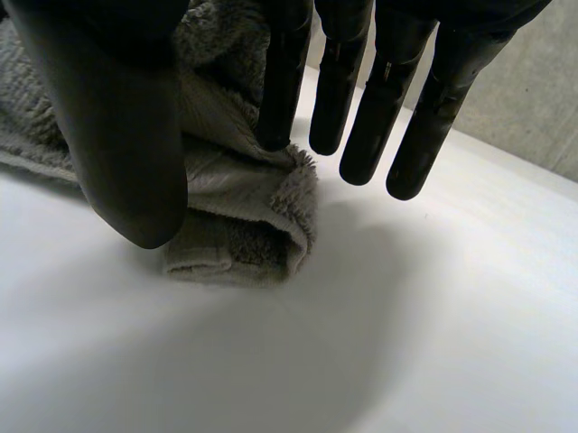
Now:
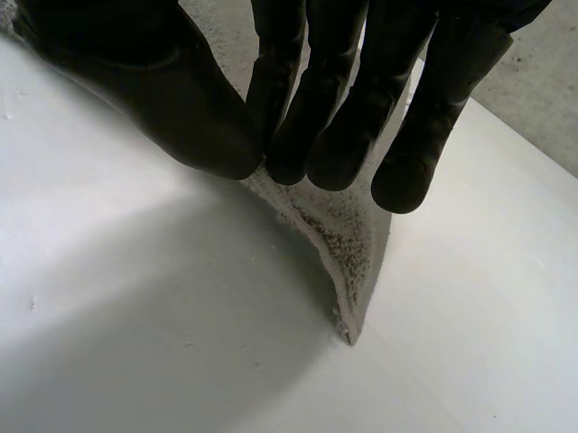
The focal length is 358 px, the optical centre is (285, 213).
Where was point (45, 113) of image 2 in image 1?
out of view
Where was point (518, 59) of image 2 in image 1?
out of view
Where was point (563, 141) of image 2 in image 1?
out of view
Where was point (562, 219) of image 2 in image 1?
out of view
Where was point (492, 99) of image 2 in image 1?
out of view
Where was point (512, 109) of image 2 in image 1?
out of view
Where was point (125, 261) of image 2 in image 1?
out of view
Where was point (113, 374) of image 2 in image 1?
out of view
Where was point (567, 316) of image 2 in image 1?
out of view
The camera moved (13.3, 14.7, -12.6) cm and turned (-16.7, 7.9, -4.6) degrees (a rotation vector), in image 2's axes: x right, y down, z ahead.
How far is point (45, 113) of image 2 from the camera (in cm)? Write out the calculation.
Same point in image 1: out of view, so can't triangulate
Depth ≈ 15.4 cm
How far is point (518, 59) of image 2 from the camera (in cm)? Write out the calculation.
Same point in image 1: out of view, so can't triangulate
Depth ≈ 53.0 cm
